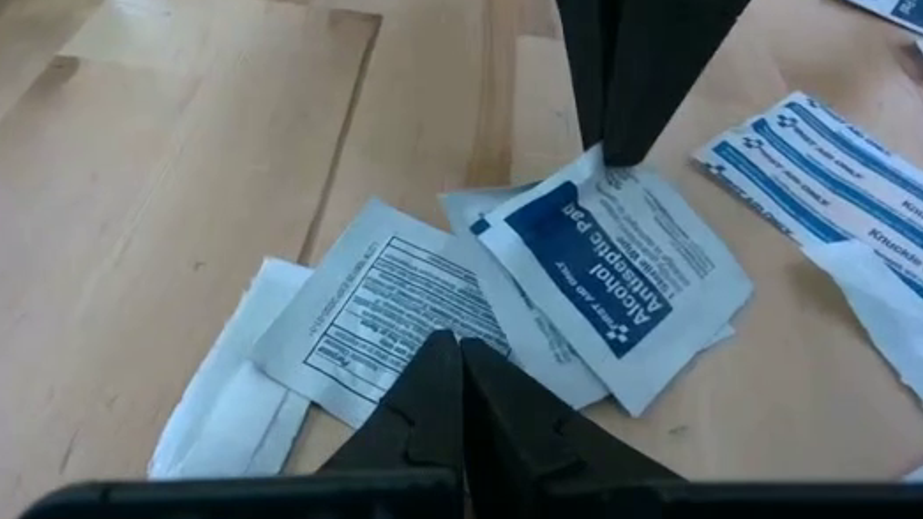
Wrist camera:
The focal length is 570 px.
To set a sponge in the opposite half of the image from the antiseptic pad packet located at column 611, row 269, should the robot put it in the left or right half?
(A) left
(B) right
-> A
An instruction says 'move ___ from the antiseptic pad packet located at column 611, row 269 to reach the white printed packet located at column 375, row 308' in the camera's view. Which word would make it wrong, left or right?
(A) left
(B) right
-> B
